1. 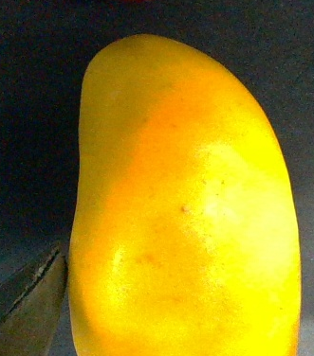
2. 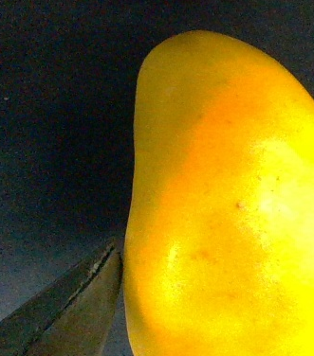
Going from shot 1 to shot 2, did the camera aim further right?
No.
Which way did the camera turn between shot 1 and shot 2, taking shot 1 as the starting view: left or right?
Left.
